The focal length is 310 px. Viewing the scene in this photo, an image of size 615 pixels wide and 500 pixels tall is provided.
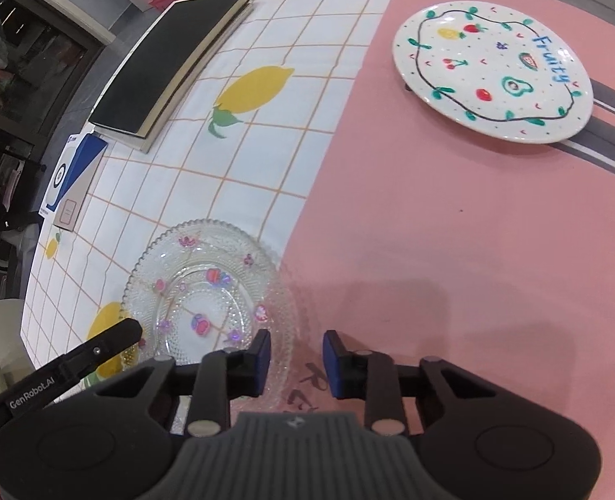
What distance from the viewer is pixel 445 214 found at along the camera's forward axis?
0.512ft

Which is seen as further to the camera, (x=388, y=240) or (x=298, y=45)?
(x=298, y=45)

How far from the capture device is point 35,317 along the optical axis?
0.304 metres

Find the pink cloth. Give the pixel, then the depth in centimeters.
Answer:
[428,233], 15.8 centimeters

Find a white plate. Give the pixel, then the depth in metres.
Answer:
[491,69], 0.155 metres

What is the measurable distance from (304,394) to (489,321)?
0.346 feet

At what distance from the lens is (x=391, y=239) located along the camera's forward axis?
164 millimetres

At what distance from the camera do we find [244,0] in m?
0.257

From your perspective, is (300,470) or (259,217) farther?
(259,217)

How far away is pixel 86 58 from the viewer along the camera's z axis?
57.37 inches

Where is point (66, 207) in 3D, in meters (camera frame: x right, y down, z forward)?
(-0.272, -0.051, 0.277)

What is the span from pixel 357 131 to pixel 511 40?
14.4 cm

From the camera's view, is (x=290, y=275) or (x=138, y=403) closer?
(x=138, y=403)

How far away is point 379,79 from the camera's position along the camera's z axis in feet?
0.623

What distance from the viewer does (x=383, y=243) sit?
0.165 m

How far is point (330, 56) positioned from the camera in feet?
0.690

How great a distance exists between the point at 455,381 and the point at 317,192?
0.136m

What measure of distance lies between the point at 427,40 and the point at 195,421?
0.246 metres

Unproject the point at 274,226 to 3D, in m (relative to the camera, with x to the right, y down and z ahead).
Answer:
(-0.020, -0.014, 0.192)
